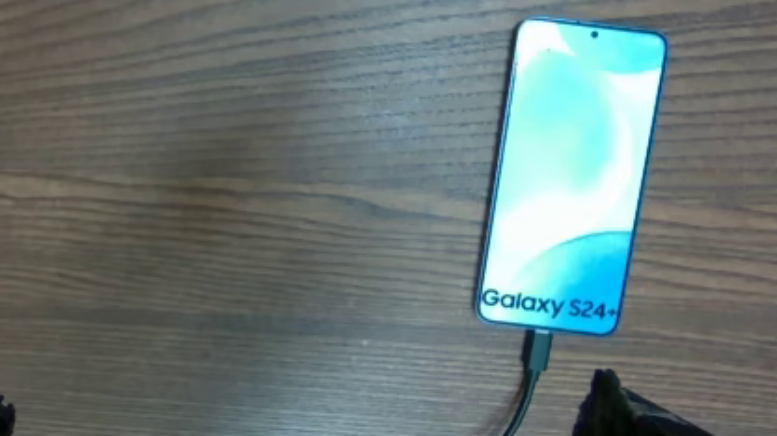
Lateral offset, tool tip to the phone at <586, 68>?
Right 14.4 cm
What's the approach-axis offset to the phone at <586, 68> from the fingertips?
Approx. 23.0 cm
